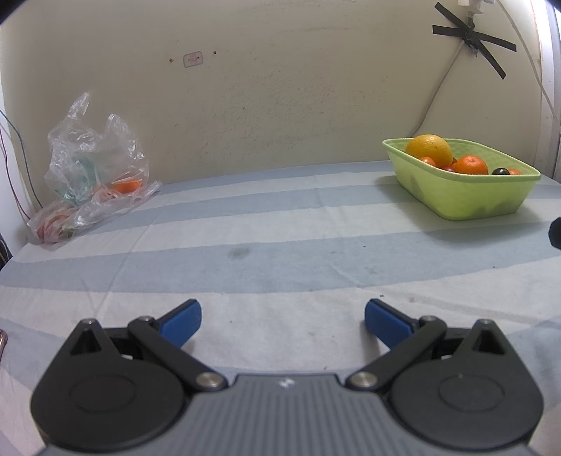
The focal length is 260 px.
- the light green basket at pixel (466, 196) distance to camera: 0.197m.
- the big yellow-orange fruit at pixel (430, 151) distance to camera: 0.269m.
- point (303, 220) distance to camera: 0.262m.
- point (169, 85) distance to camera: 0.358m.
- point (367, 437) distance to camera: 0.040m.
